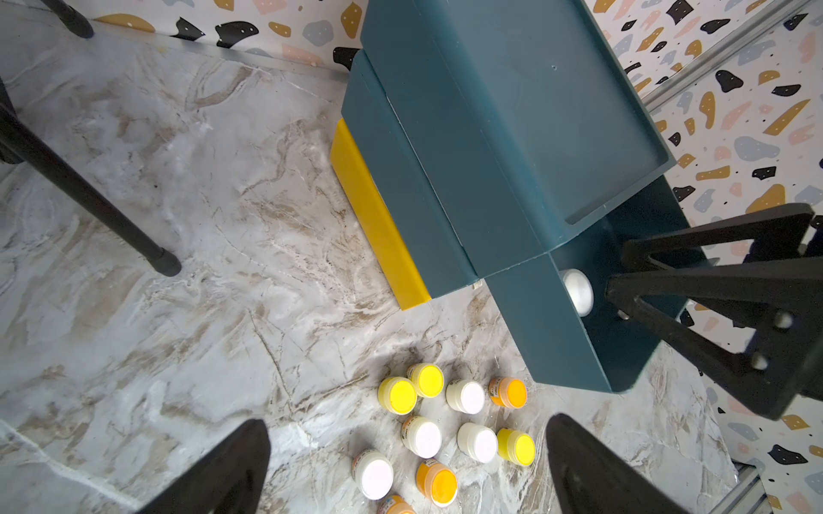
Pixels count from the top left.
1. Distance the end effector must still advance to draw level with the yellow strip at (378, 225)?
roughly 23.8 cm
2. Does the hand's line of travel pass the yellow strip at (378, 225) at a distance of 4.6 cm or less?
yes
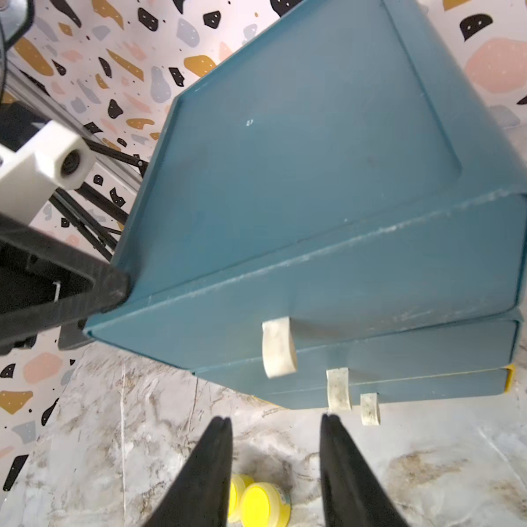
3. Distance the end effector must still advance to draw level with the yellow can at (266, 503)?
roughly 7.4 cm
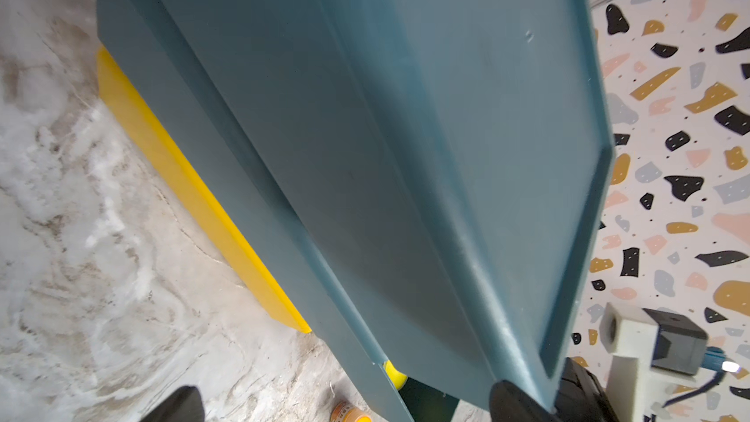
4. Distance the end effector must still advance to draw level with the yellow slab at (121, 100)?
roughly 13.1 cm
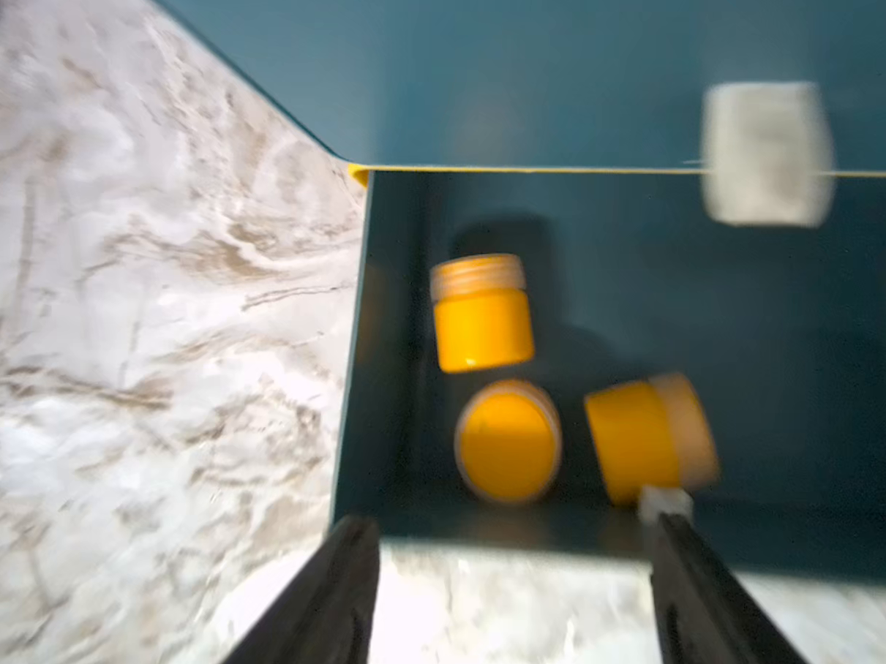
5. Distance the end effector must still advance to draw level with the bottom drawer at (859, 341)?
roughly 9.0 cm
